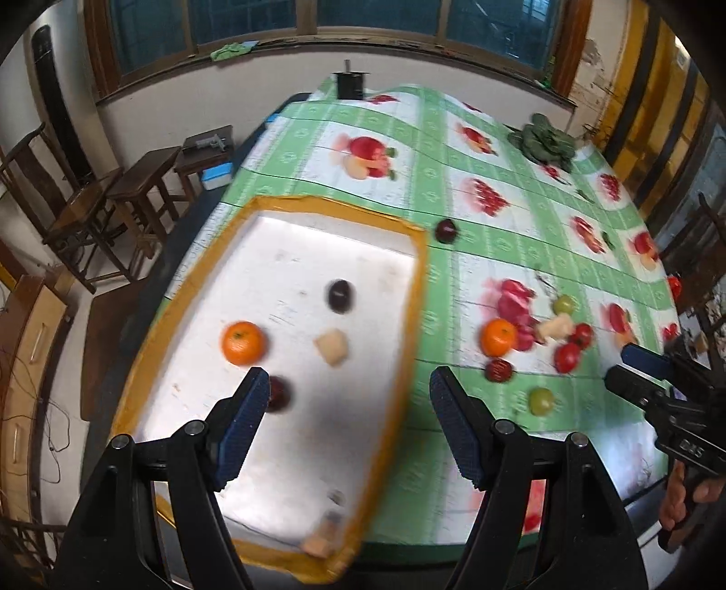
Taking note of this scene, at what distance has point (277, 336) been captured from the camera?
0.23 metres

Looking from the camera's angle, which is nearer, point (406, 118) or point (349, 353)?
point (349, 353)

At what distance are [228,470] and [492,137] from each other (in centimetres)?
68.1

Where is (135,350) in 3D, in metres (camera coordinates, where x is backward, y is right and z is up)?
(-0.214, -0.210, -0.052)

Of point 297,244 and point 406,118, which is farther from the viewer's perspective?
point 406,118

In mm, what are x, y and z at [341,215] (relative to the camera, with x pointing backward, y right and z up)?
(-268, -8, 81)

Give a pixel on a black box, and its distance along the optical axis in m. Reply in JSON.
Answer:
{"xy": [350, 84], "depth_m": 0.424}

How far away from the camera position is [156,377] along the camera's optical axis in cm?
18.7

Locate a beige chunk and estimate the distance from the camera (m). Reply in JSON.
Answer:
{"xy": [332, 347], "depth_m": 0.209}

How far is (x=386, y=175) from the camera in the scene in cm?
35.3

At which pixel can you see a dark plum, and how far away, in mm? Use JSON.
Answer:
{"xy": [340, 295], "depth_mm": 232}

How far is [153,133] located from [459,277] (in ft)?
6.02

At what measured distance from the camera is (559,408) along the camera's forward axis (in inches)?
7.88

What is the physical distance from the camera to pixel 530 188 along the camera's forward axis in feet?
1.31

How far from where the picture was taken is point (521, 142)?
0.48 meters

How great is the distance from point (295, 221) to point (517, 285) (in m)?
0.26

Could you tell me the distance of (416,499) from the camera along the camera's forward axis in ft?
0.54

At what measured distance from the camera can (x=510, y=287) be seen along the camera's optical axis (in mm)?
275

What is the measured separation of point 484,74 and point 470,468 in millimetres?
1464

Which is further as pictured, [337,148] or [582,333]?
[337,148]
